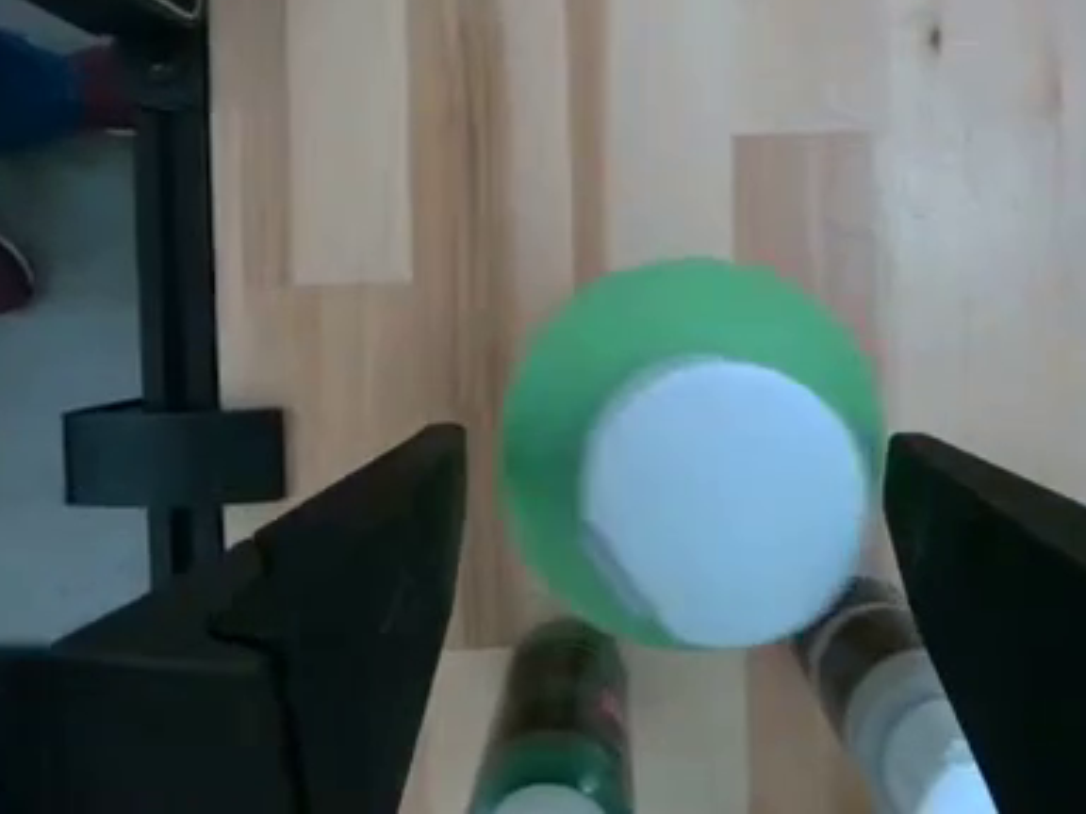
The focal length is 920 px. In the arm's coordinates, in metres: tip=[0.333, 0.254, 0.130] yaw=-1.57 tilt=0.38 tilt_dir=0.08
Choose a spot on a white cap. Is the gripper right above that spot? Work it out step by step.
White cap: pixel (722, 464)
Where the gripper would land: (683, 466)
Offset right in the picture ≈ 0.002 m
Offset up in the picture ≈ 0.004 m
Picture right, in the arm's axes = (cos(yaw), sin(yaw)) = (cos(-1.57), sin(-1.57)) = (0.001, -1.000)
Picture up, in the arm's axes = (-sin(yaw), cos(yaw)) = (1.000, 0.001)
Move = offset right · picture right + offset up · picture up = 0.002 · (0.001, -1.000) + 0.004 · (1.000, 0.001) = (0.004, -0.002) m
New position = tip + move = (0.333, 0.254) + (0.004, -0.002) = (0.337, 0.252) m
Length of the move = √(0.004² + (-0.002)²) = 0.004 m
Lined up (within 0.02 m)? 0.004 < 0.02, so yes
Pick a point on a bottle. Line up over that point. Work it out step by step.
Bottle: pixel (552, 758)
Where the gripper would land: (683, 466)
Offset right in the picture ≈ -0.021 m
Offset up in the picture ≈ -0.067 m
Picture right, in the arm's axes = (cos(yaw), sin(yaw)) = (cos(-1.57), sin(-1.57)) = (0.001, -1.000)
Picture up, in the arm's axes = (-sin(yaw), cos(yaw)) = (1.000, 0.001)
Move = offset right · picture right + offset up · picture up = -0.021 · (0.001, -1.000) + (-0.067) · (1.000, 0.001) = (-0.067, 0.021) m
New position = tip + move = (0.333, 0.254) + (-0.067, 0.021) = (0.266, 0.275) m
Length of the move = √((-0.067)² + 0.021²) = 0.070 m
Lined up to begin with (within 0.02 m)? 0.070 ≥ 0.02, so no
